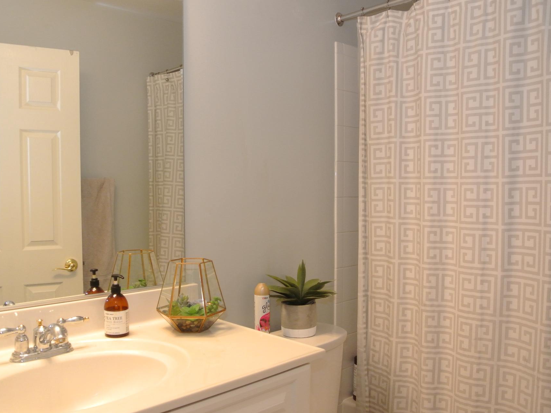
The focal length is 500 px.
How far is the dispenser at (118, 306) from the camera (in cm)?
139.8
